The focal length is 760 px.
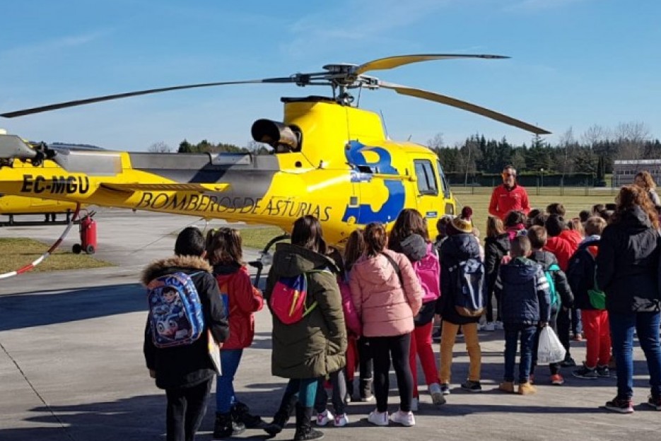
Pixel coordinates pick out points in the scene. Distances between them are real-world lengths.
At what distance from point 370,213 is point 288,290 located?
6387 mm

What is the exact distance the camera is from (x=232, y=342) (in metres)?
6.04

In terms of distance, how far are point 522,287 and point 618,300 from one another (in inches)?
34.4

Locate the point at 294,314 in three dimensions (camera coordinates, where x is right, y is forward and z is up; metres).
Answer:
(-0.27, 5.76, -0.71)

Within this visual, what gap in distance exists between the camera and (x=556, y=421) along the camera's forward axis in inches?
249

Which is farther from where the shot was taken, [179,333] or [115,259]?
[115,259]

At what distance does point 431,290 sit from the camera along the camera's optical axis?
6.99 metres

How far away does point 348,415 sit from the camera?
6.69m

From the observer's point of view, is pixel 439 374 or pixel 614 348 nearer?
pixel 614 348

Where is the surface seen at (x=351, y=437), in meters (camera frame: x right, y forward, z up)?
(0.17, 6.03, -1.71)

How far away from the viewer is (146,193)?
1017 cm

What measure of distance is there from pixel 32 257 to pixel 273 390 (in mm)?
15126

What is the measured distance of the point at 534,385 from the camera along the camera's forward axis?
7.57 m

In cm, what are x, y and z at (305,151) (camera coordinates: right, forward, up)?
(-39, 1165, 106)

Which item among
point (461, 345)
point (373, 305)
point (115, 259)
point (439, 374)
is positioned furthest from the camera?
point (115, 259)

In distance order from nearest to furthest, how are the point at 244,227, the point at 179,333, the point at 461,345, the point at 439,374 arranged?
the point at 179,333
the point at 439,374
the point at 461,345
the point at 244,227

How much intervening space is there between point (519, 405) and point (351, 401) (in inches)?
61.2

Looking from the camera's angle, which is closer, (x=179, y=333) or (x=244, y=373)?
(x=179, y=333)

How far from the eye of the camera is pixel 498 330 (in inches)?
412

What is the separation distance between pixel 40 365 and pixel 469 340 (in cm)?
498

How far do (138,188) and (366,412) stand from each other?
482 centimetres

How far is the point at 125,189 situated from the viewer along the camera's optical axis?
10.0m

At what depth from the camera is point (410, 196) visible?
12.7 m
